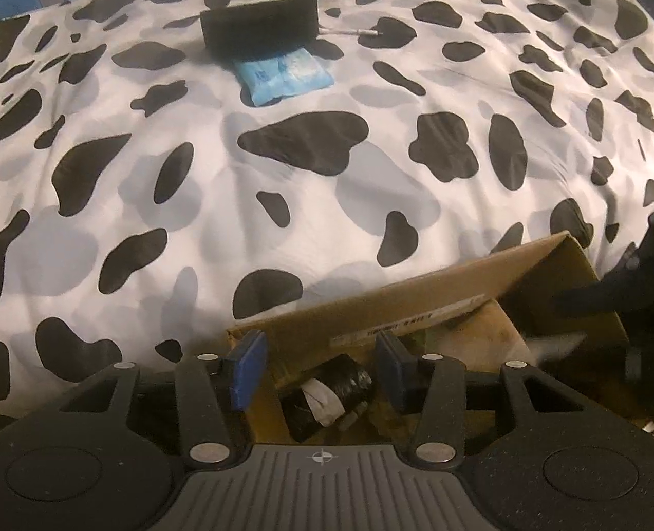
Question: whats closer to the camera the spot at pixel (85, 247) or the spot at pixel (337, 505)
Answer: The spot at pixel (337, 505).

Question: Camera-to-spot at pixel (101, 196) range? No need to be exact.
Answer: Around 255 millimeters.

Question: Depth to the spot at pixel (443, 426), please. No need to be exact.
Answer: About 69 millimeters from the camera.

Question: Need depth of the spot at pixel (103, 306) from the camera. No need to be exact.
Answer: It's roughly 236 millimeters from the lens.

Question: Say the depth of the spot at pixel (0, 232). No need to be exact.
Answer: I'd estimate 235 millimeters.

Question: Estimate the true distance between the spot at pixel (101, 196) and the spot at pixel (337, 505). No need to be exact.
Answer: 284 millimeters or so.

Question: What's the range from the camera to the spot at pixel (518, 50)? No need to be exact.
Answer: 386 millimeters or so.

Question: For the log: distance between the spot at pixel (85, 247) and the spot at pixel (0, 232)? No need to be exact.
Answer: Straight line: 100 millimeters.

